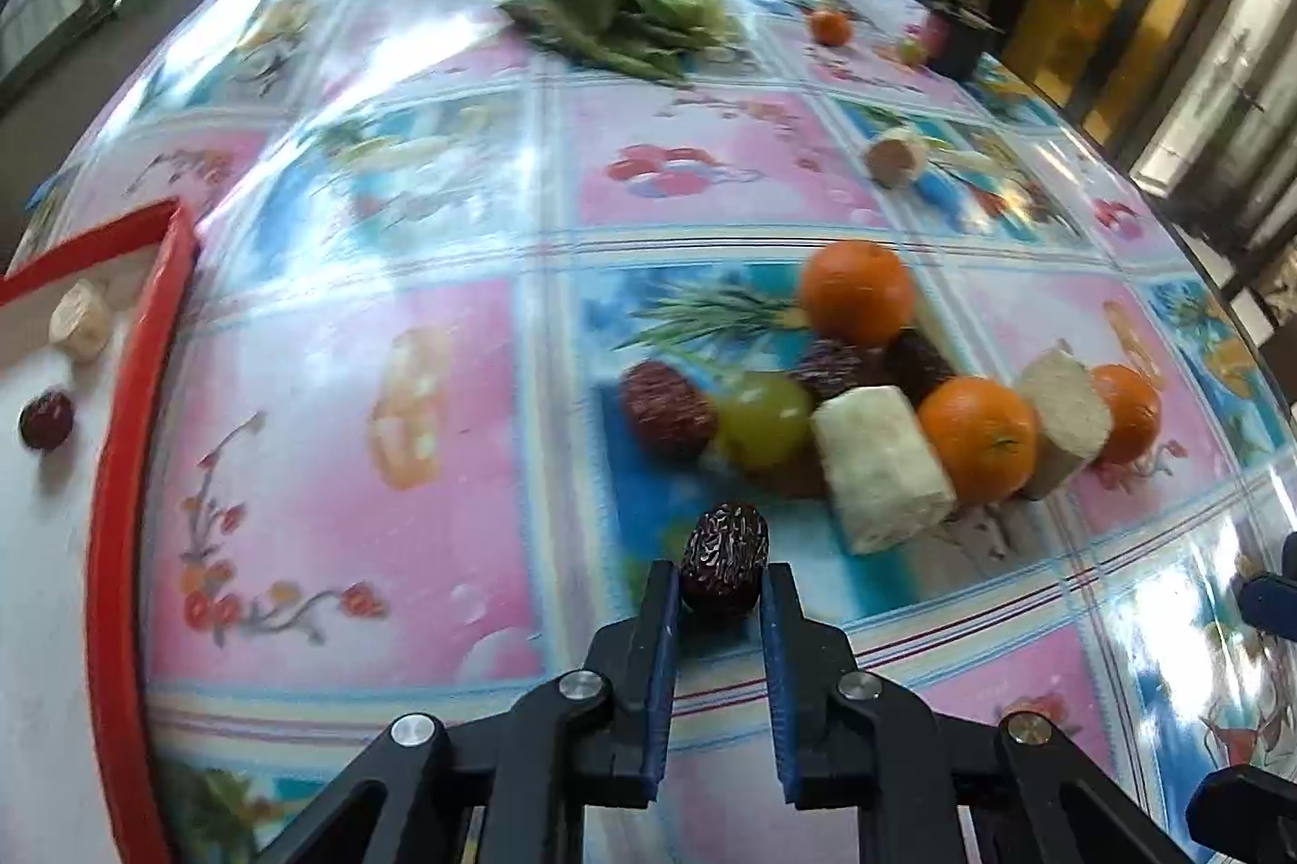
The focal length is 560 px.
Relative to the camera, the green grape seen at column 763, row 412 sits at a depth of 14cm.
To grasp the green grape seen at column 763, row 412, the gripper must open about 2cm.
